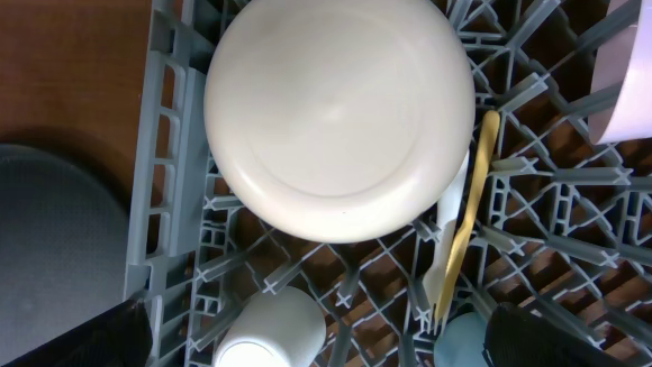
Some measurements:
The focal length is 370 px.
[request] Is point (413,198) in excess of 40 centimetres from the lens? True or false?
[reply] False.
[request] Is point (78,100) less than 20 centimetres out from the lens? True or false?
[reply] False.
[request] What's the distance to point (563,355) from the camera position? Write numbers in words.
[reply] Seven centimetres.
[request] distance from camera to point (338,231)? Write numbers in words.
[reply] Twenty-five centimetres.
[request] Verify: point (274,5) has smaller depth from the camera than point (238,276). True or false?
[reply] True.
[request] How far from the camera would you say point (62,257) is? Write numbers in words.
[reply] Thirty-nine centimetres.
